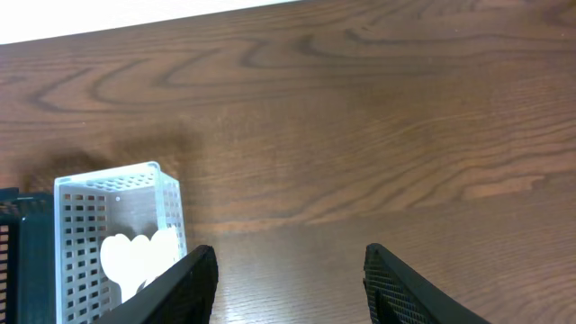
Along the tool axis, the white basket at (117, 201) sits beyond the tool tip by 28.2 centimeters.
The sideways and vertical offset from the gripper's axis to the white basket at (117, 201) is 24.4 centimeters left and 15.5 centimeters down.
